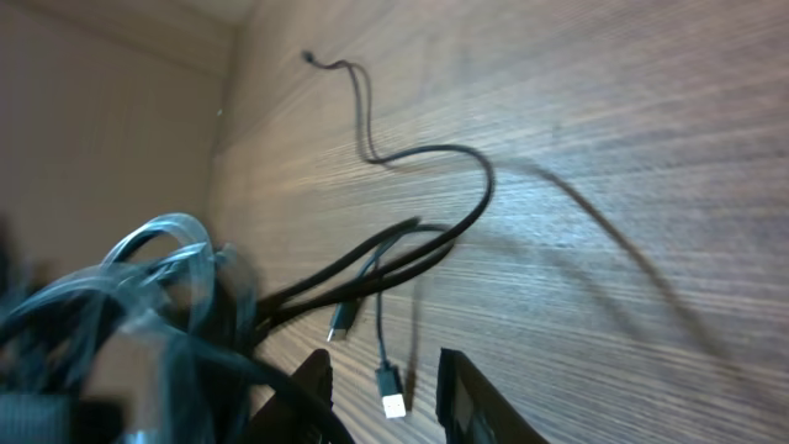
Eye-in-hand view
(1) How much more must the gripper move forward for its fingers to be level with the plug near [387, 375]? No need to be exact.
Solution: Roughly 11 cm.
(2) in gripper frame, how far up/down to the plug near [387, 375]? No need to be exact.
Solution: Down by 12 cm.
